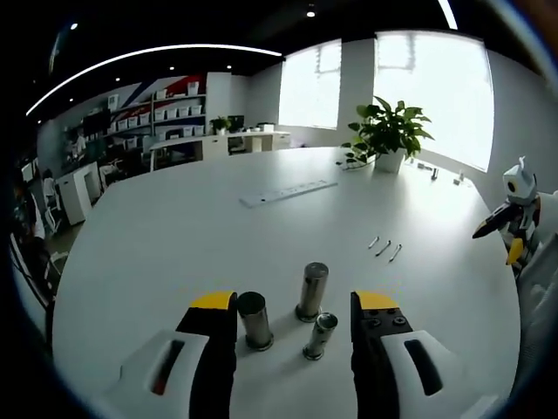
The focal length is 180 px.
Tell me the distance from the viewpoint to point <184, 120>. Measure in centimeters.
382.4 centimeters
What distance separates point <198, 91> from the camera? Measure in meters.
3.904 meters
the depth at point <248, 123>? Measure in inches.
197.2 inches
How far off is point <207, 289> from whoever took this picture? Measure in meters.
0.183 meters
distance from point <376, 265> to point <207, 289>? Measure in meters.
0.220 meters
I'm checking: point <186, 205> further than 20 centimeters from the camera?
Yes
